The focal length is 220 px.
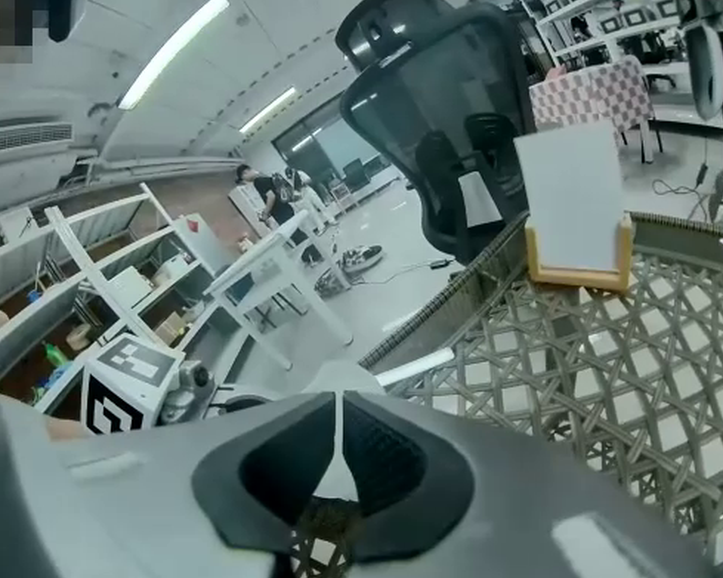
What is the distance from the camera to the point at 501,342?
196 millimetres

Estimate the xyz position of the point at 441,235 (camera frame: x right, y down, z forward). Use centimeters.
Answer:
(28.6, -18.8, 76.2)

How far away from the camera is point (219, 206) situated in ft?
11.391

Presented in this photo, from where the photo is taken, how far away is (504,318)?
8.34 inches

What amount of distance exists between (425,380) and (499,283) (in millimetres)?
147

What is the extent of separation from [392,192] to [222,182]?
3591mm

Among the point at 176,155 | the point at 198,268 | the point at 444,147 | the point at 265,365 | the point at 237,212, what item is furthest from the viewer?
the point at 237,212

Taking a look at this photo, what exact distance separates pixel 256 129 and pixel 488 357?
18.164 feet

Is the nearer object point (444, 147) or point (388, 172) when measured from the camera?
point (444, 147)

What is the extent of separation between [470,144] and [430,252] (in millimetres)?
1221

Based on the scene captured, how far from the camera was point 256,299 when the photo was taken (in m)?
1.239

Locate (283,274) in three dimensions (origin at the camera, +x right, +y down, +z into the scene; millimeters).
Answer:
(-459, -86, 1244)

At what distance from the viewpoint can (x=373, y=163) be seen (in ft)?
15.384

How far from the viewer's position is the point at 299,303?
7.066ft

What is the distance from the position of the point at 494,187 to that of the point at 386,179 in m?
5.055

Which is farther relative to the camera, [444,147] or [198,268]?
[198,268]

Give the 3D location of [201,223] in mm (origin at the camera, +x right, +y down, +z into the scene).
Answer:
(-1837, -750, 2126)

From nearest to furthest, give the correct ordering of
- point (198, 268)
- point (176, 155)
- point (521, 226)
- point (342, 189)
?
point (521, 226), point (198, 268), point (176, 155), point (342, 189)

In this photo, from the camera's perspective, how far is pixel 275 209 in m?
2.642

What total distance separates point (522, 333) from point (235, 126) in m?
4.653

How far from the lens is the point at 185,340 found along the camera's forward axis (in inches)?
54.85

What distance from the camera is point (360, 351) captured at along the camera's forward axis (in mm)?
1294

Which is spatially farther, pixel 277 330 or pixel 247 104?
pixel 247 104
